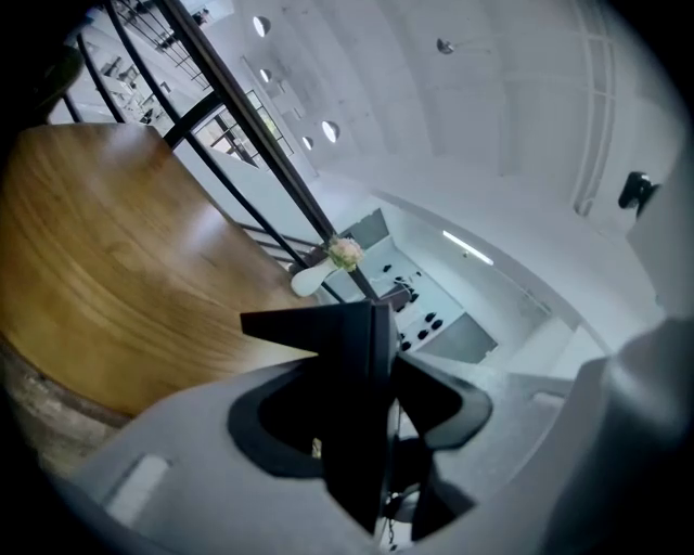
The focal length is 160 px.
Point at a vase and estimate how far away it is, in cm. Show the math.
Pixel: (307, 282)
Opposite edges: (294, 290), (334, 264)
Span in the image = sqrt((334 - 294)^2 + (290 - 264)^2) = 48 px
Real span: about 23.5 cm
Distance from the camera = focal length * real span / span in the image = 160 * 23.5 / 48 = 78.3 cm
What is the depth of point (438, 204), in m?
2.04
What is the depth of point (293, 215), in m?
2.37
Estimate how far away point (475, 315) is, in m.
3.15
